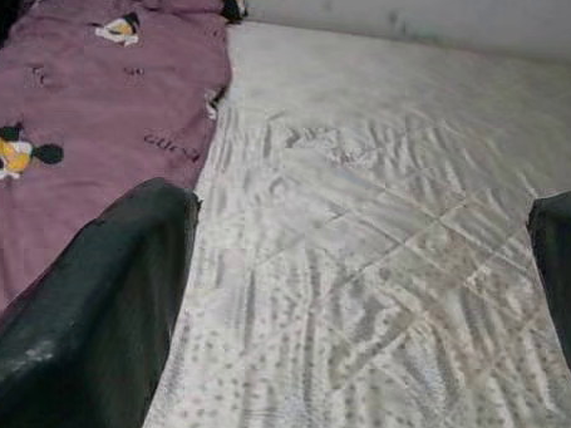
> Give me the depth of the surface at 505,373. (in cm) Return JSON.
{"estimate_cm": 55.2}
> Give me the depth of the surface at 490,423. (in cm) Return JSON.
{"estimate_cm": 50.4}
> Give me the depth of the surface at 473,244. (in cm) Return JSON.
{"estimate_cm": 71.6}
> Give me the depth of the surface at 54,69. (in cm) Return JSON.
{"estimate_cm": 92.0}
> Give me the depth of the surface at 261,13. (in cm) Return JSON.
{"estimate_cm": 132.7}
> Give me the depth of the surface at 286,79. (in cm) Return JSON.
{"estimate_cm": 106.7}
